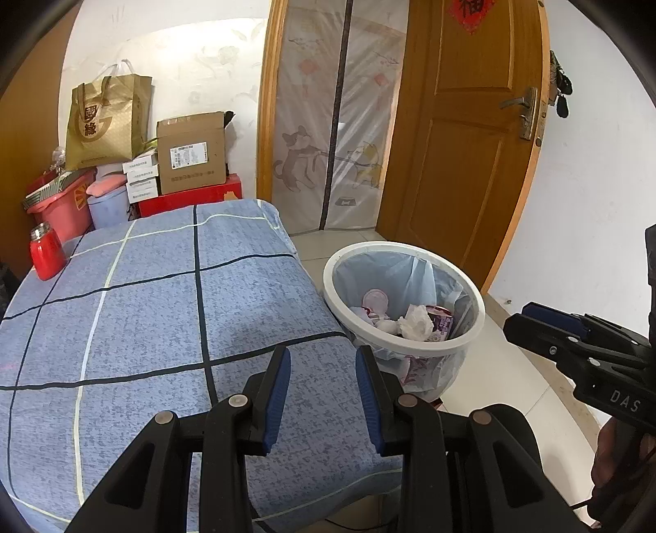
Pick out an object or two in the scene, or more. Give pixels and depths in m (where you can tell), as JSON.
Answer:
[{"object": "crumpled white tissue", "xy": [415, 324], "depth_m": 0.327}, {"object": "cardboard box", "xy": [191, 154], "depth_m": 0.676}, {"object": "table", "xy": [143, 311], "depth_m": 0.252}, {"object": "red jar", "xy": [46, 256]}, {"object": "pink tub", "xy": [56, 205]}, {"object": "wooden door", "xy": [462, 135], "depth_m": 0.748}]

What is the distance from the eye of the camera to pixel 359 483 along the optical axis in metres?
0.17

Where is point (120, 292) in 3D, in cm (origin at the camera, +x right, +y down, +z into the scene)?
(-28.8, 0.8, 26.9)

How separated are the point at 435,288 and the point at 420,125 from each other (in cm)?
109.2

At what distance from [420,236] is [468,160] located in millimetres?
479

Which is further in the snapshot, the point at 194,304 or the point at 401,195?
the point at 401,195

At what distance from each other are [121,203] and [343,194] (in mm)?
1220

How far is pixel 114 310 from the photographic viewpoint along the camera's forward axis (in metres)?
0.24

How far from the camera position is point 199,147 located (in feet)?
2.22

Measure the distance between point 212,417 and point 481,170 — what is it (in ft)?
3.12

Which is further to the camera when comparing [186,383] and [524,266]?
[524,266]

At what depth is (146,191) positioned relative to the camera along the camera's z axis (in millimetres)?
662

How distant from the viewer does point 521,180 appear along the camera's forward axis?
0.51 meters

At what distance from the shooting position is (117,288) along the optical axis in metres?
0.27

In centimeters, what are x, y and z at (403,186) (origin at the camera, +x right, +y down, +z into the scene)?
(45.1, -57.6, 132.7)

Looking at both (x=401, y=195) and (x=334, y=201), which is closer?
(x=401, y=195)

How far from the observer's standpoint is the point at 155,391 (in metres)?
0.17

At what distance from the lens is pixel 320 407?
0.628 ft
